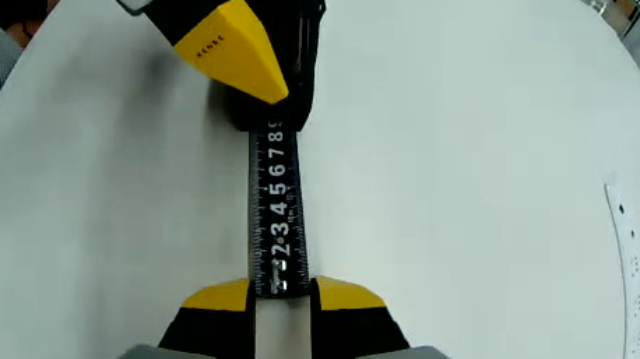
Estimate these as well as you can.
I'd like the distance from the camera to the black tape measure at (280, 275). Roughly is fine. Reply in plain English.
From where the picture was taken, the black tape measure at (280, 275) is about 11 cm away.

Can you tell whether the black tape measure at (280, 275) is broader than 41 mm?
no

